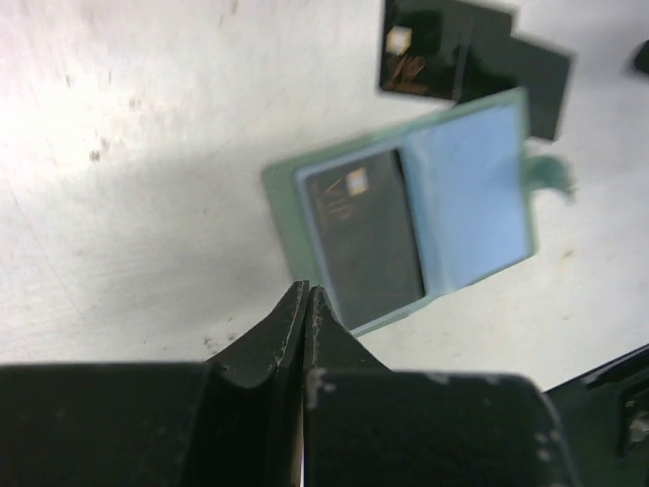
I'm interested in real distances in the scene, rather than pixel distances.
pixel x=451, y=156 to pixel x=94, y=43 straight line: 16.9cm.
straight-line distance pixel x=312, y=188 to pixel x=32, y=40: 12.0cm.
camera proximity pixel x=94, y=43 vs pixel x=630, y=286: Pixel x=94, y=43.
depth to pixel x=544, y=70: 23.5cm.
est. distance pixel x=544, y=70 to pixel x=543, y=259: 12.0cm.
